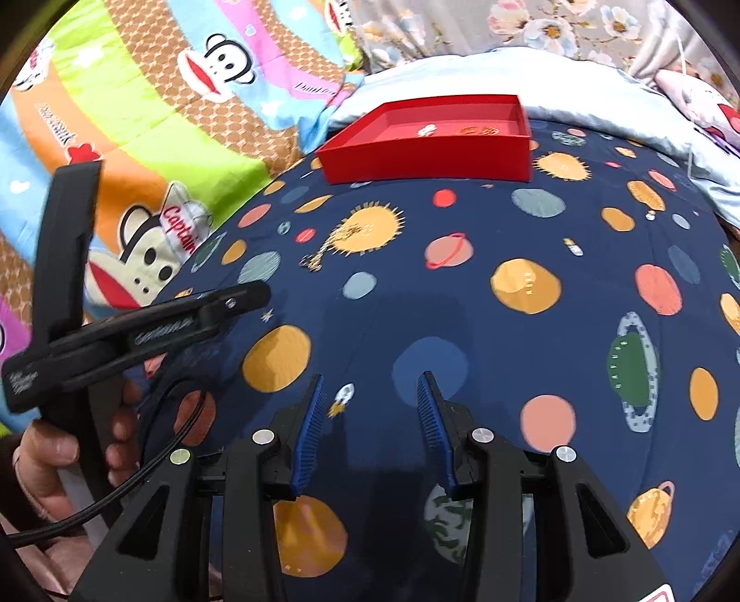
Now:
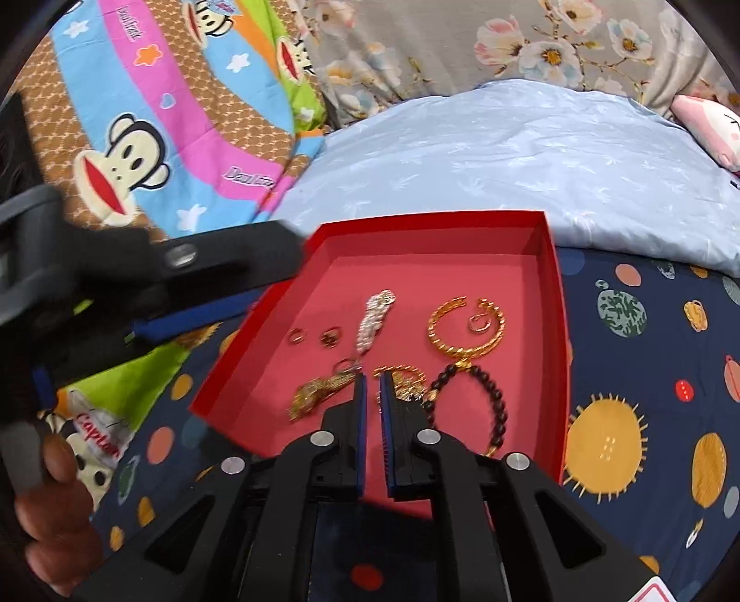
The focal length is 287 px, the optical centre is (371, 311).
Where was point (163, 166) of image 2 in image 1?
[250, 71]
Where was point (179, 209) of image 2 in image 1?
[261, 101]
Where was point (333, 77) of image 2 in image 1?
[368, 34]
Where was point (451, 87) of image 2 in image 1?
[466, 49]
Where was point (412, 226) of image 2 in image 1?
[442, 102]
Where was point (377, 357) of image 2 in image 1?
hidden
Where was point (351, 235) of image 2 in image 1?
[404, 108]
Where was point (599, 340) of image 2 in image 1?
[552, 144]
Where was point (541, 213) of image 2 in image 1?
[516, 96]
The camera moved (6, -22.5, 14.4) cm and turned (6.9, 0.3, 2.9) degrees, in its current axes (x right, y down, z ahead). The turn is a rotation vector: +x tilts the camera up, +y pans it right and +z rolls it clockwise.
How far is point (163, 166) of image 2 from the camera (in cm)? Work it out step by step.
In image 1: (250, 71)
Lens distortion: too large to triangulate
Estimated depth ≈ 36.5 cm
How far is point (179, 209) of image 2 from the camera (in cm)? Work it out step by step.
In image 1: (261, 101)
Lens distortion: too large to triangulate
Estimated depth ≈ 39.6 cm
